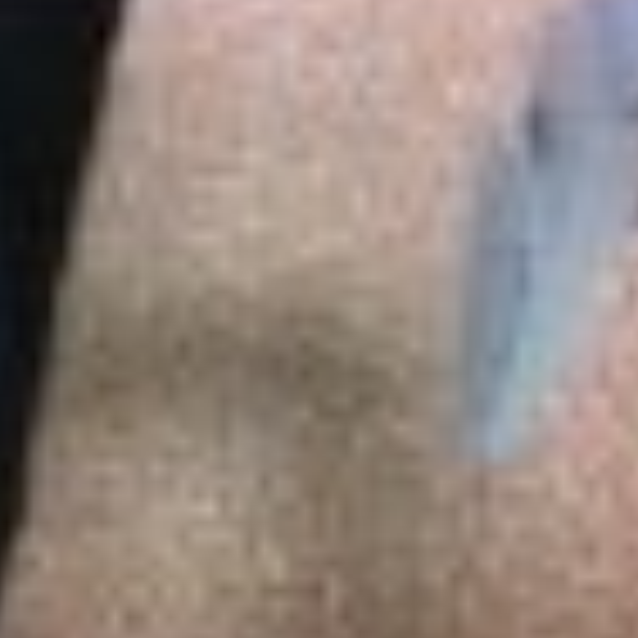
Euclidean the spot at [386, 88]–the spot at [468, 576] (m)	0.133
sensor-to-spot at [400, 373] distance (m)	0.292
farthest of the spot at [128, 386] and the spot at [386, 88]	spot at [386, 88]
